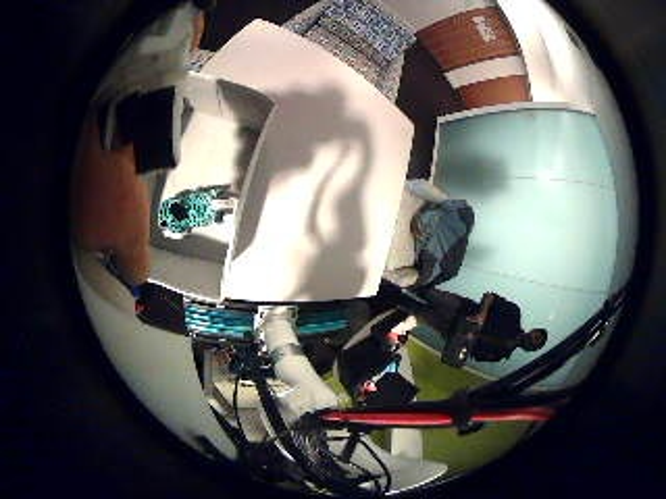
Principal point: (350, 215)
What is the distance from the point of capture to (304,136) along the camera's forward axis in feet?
1.27

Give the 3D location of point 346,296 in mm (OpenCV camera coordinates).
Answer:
(-23, 303, 519)

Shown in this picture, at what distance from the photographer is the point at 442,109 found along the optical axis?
2655 millimetres

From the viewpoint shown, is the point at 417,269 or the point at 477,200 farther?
the point at 477,200

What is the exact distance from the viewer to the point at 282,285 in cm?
38.3

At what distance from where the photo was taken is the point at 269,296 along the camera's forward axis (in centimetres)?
36.2

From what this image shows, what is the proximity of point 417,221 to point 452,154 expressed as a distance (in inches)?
66.76

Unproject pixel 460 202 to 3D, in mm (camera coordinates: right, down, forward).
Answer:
(1029, -91, 1298)

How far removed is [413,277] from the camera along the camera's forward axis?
1.10m

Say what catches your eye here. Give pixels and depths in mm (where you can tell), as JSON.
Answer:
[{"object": "teal toy", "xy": [192, 208]}, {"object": "white table", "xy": [344, 177], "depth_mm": 473}, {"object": "white open container", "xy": [215, 142]}]

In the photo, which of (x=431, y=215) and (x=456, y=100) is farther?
(x=456, y=100)

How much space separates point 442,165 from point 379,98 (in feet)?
7.12

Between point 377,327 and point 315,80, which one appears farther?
point 377,327

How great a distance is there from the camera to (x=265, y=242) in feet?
1.16

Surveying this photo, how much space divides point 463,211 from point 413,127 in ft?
3.31

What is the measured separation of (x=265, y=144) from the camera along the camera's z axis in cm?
32.9

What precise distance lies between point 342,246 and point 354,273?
0.402 feet

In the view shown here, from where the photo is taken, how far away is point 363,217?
1.744ft
